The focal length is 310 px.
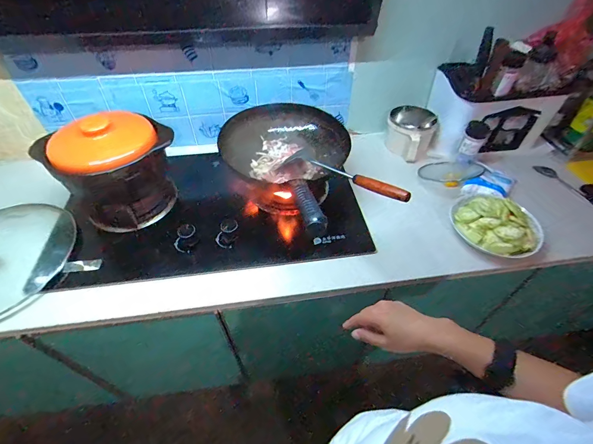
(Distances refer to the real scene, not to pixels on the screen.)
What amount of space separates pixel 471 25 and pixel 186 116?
763mm

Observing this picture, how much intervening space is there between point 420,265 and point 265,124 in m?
0.529

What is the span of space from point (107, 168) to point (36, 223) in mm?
228

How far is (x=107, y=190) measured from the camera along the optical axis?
0.702 m

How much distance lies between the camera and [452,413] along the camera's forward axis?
261 mm

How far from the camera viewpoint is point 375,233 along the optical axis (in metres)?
0.751

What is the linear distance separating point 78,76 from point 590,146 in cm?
137.7

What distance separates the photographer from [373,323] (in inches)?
18.09

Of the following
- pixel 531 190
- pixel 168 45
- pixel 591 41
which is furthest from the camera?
pixel 531 190

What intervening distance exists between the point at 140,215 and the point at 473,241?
764 mm

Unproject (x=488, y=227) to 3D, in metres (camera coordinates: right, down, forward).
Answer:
(0.419, 0.013, 0.686)

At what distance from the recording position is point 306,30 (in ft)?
2.532

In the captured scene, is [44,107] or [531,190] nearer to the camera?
[44,107]

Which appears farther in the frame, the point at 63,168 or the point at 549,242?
the point at 549,242

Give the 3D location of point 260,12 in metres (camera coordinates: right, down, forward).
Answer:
(-0.086, -0.494, 0.740)

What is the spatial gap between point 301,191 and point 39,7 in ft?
2.307

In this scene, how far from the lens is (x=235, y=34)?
77.3 centimetres

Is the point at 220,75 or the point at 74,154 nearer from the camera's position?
the point at 74,154

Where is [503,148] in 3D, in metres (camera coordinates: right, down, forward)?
(0.635, -0.226, 0.967)

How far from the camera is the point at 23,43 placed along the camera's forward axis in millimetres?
712

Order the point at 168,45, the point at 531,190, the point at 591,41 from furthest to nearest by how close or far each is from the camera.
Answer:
the point at 531,190, the point at 168,45, the point at 591,41

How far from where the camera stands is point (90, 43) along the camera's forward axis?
747 millimetres

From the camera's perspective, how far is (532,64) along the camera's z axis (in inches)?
31.42
